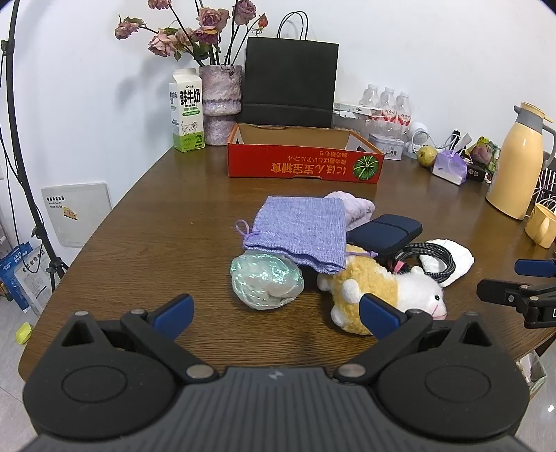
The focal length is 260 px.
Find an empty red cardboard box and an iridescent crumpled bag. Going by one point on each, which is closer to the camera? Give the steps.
Empty red cardboard box: pixel (302, 167), depth ~ 50.2 cm
Iridescent crumpled bag: pixel (265, 280), depth ~ 21.0 cm
Depths: 21.0 < 50.2
Answer: iridescent crumpled bag
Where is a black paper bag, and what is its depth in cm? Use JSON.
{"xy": [290, 83], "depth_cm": 62.1}
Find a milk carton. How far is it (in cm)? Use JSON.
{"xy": [186, 111], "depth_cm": 60.3}
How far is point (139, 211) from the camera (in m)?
0.39
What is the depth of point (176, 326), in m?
0.11
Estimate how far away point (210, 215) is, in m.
0.39
